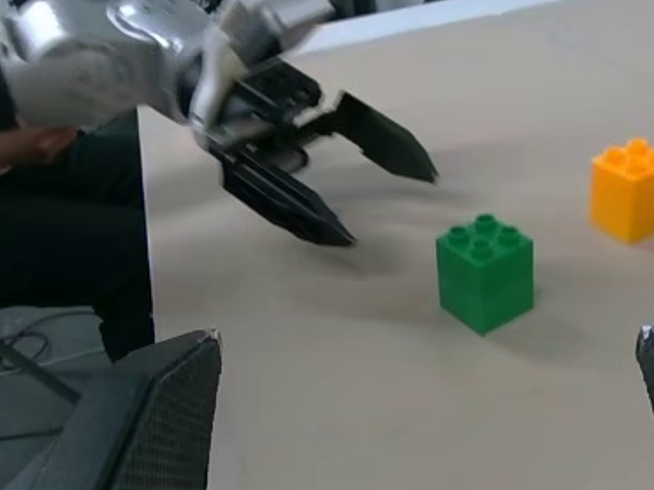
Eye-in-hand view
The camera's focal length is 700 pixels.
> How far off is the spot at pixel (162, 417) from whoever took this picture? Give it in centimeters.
approximately 7.7 centimeters
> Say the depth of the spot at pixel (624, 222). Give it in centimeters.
approximately 33.0 centimeters
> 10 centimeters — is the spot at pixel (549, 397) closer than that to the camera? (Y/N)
N
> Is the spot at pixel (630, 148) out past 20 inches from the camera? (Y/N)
N
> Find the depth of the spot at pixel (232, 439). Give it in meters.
approximately 0.260 meters
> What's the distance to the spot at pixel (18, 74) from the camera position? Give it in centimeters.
approximately 34.9 centimeters
